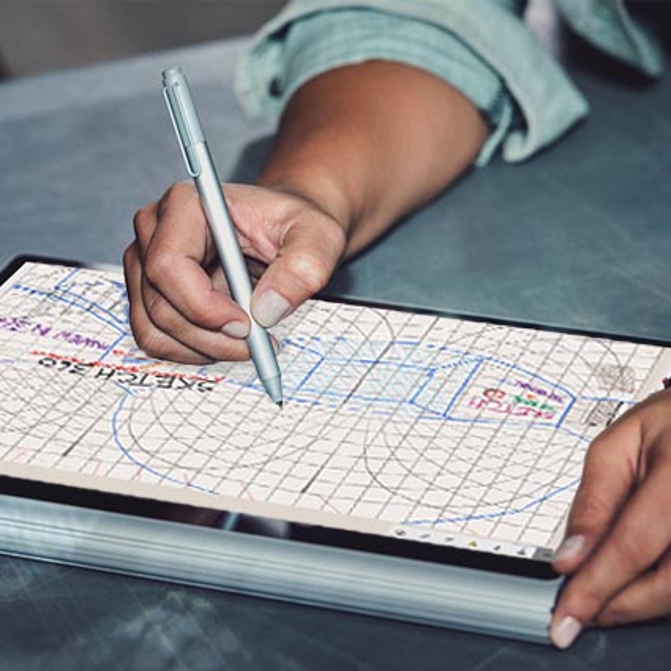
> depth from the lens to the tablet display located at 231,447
75.0 cm
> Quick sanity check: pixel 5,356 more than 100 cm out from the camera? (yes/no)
no
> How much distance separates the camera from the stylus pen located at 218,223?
81.8 cm
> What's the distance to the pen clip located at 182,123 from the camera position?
81.0 cm
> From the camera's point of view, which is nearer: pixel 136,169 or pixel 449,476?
pixel 449,476
